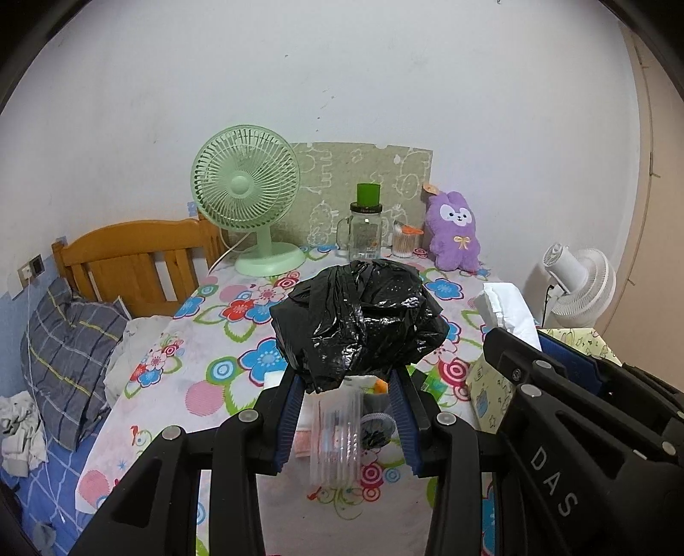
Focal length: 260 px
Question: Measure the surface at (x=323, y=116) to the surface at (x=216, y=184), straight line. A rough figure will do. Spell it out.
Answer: Thirteen inches.

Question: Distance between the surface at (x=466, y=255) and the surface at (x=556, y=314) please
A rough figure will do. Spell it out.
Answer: Seventeen inches.

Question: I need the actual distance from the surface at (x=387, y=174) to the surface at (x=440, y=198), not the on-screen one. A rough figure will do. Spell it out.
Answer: Six inches.

